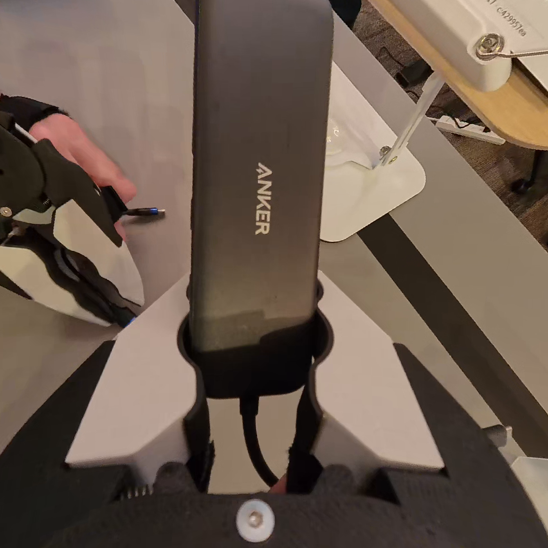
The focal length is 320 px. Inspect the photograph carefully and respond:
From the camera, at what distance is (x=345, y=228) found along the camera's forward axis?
1.096 ft

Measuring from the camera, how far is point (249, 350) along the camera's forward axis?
94 mm

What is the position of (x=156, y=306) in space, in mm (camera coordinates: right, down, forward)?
(-40, 12, 103)

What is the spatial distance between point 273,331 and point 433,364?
266mm

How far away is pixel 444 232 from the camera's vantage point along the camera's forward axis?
0.364 m

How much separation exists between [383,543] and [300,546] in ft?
0.041

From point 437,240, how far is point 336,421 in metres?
0.339

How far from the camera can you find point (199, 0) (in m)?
0.091

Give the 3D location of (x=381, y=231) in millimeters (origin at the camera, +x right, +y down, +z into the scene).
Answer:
(111, -41, 347)

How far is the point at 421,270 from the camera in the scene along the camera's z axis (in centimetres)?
34.0

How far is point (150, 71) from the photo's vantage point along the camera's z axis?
0.358m

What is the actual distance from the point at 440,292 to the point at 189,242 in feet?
0.846

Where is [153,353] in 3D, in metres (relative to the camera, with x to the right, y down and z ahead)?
(-0.033, 0.022, 0.083)

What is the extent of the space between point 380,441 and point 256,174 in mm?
74

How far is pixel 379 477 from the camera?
0.196 ft

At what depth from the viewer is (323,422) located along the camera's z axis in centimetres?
6.7

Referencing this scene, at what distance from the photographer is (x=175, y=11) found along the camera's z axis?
1.304ft

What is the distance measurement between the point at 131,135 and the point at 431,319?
0.352 m
